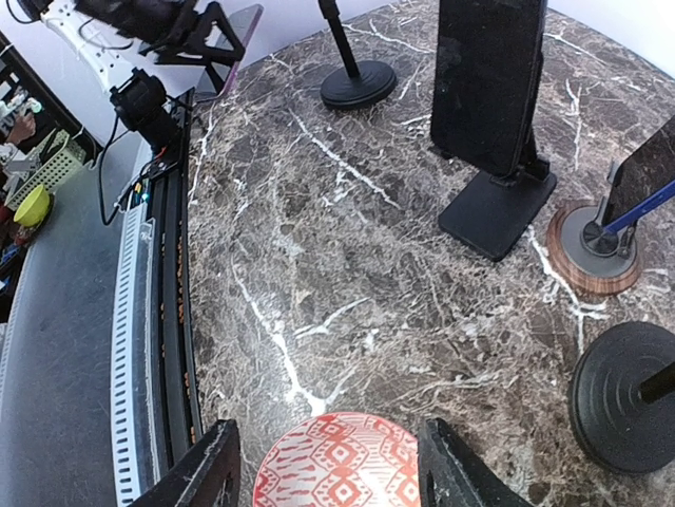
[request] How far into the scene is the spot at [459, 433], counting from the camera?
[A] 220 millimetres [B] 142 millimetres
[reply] [A] 220 millimetres
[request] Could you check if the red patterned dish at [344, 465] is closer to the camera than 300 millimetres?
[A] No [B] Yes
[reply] [B] Yes
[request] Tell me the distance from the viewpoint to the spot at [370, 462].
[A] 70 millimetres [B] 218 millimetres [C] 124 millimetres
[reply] [B] 218 millimetres
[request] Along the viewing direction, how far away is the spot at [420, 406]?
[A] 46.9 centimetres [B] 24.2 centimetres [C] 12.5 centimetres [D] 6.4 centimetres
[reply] [B] 24.2 centimetres
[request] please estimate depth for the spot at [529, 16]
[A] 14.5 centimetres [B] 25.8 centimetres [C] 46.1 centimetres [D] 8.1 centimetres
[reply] [A] 14.5 centimetres
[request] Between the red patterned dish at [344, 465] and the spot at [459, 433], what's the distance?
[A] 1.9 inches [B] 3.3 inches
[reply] [B] 3.3 inches
